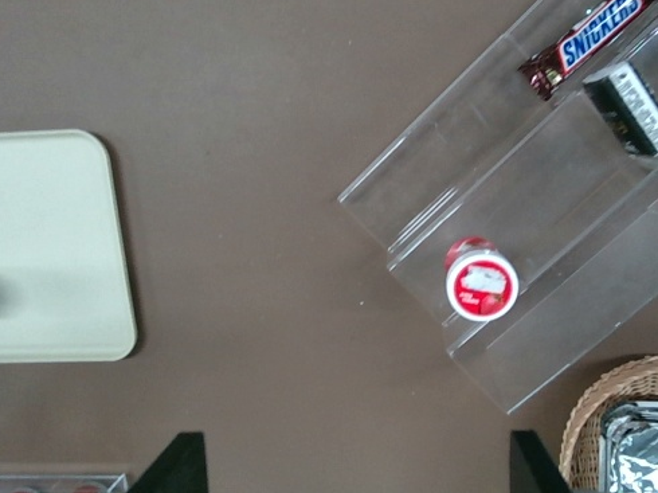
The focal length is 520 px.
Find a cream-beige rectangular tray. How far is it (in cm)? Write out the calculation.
Pixel: (35, 190)
Endpoints: (41, 132), (46, 360)
Apparent span = √((46 - 41)² + (360 - 132)²) = 228 px
Real span ≈ 27.1 cm
Depth = focal length · real span / apparent span = 520 · 27.1 / 228 = 61.8 cm
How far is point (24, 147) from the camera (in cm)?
56.7
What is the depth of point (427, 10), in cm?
51.5
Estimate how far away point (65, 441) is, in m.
0.648
